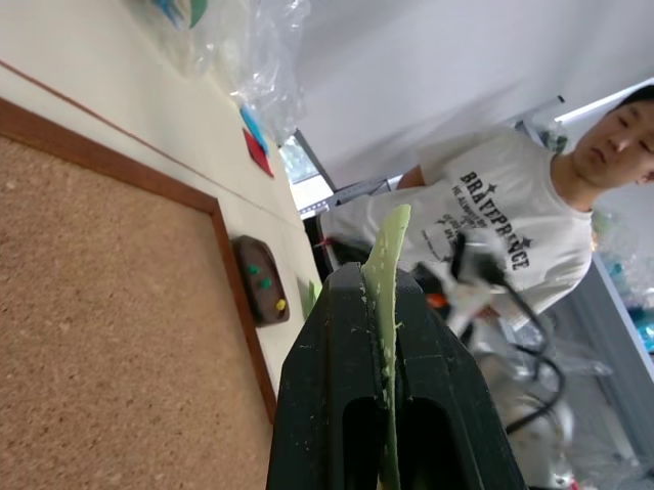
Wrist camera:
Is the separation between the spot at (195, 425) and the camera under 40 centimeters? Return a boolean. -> true
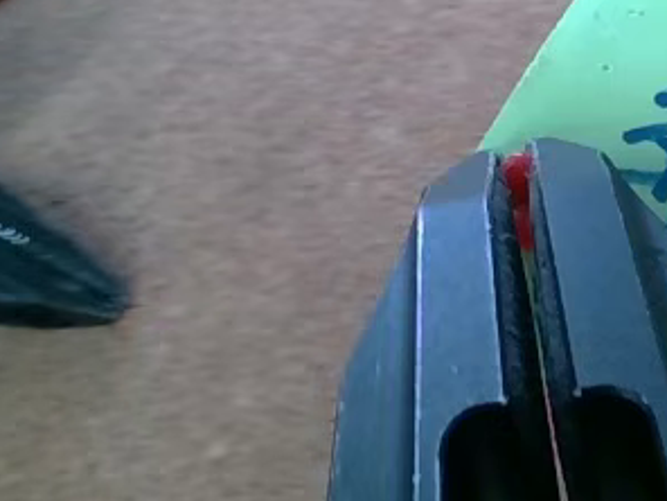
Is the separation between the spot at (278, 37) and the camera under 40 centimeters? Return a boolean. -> true
